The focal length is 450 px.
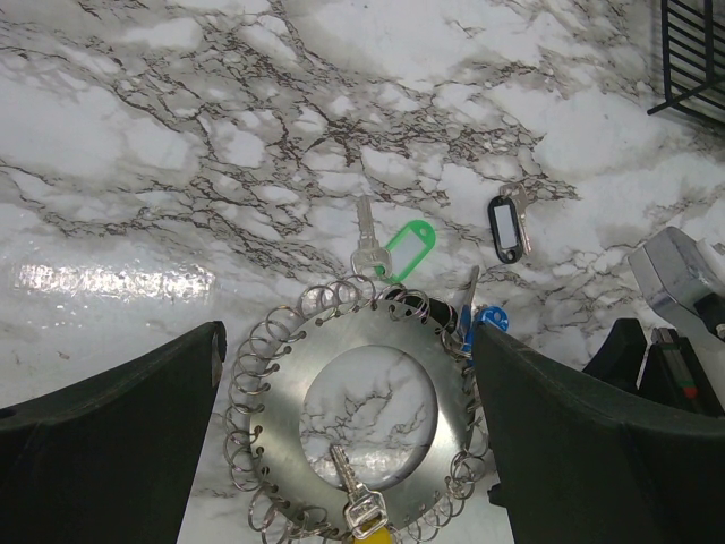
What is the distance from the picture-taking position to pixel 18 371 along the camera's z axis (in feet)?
0.668

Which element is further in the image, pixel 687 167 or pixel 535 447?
pixel 687 167

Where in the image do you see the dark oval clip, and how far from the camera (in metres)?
(506, 227), 0.314 metres

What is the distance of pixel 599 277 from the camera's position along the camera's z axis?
34.8 cm

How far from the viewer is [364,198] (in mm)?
278

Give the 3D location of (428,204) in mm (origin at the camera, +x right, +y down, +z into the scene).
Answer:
(42, -48, 295)

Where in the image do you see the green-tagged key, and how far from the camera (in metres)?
[406,247], 0.285 metres

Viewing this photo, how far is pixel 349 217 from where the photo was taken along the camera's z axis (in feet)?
0.895

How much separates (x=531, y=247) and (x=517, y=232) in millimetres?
19

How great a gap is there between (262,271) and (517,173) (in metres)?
0.200

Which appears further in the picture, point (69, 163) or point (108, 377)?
point (69, 163)

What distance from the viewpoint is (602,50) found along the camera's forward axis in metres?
0.374

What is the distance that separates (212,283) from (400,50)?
19.8cm

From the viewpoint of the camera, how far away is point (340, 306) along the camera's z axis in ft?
0.870

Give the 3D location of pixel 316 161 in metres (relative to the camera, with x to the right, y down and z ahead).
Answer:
(-0.030, -0.070, 0.268)

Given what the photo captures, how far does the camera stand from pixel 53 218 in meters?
0.214

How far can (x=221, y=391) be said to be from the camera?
0.236 metres

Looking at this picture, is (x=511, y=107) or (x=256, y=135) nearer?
(x=256, y=135)

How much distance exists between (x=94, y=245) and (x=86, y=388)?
0.157 metres

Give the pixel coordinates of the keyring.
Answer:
[363, 331]
